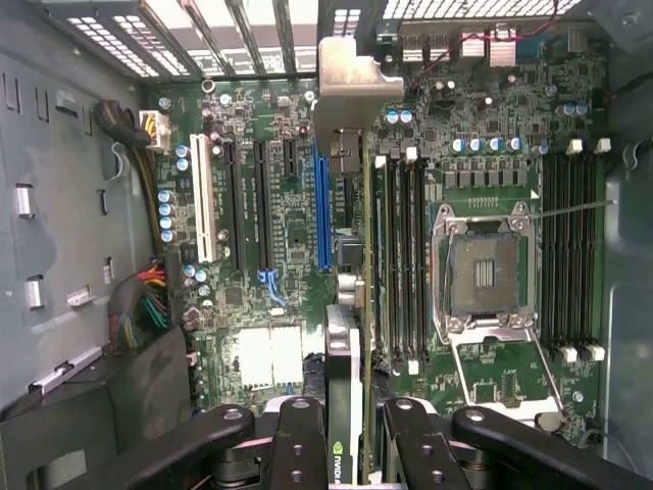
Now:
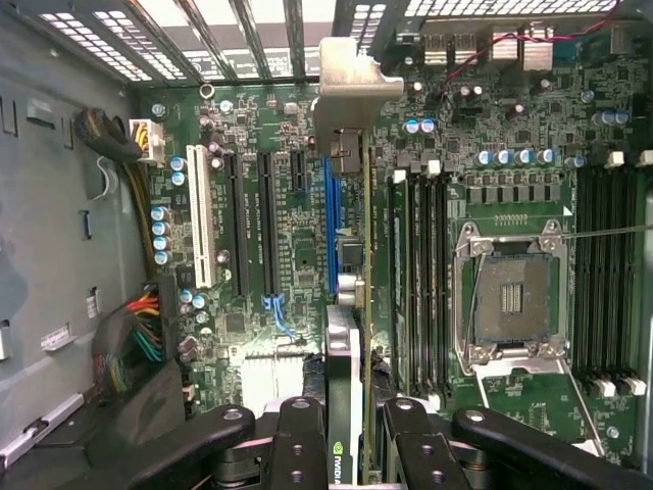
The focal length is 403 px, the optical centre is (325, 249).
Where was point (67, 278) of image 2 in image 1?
[88, 246]
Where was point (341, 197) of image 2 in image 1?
[329, 182]
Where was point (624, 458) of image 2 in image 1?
[589, 421]
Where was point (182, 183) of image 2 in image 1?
[185, 168]
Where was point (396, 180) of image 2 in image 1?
[377, 165]
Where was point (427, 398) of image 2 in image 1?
[407, 363]
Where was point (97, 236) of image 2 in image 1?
[111, 213]
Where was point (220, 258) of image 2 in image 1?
[220, 236]
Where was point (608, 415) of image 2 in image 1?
[574, 381]
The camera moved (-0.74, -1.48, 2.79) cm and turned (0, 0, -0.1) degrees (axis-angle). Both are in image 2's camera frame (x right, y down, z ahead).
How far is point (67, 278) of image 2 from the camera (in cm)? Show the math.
In image 1: (88, 246)
Lens distortion: small
With the camera's turn undone = (88, 246) rotated by (0, 0, 0.1) degrees = (88, 246)
Parallax in y = 246 − 278 = -32 px
Pixels from centre = 246 − 249 = -3 px
Depth = (focal length × move down − pixels from centre × move ahead) ÷ parallax = (403 × (-1.48) − (-3) × 2.79) ÷ (-32) = (-596.44 − (-8.37)) ÷ (-32) = -588.07 ÷ (-32) = 18.4 cm
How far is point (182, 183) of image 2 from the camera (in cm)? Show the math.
In image 1: (185, 168)
Lens distortion: small
With the camera's turn undone = (185, 168) rotated by (0, 0, 0.1) degrees = (185, 168)
Parallax in y = 168 − 183 = -15 px
Pixels from centre = 168 − 249 = -81 px
Depth = (focal length × move down − pixels from centre × move ahead) ÷ parallax = (403 × (-1.48) − (-81) × 2.79) ÷ (-15) = (-596.44 − (-225.99)) ÷ (-15) = -370.45 ÷ (-15) = 24.7 cm
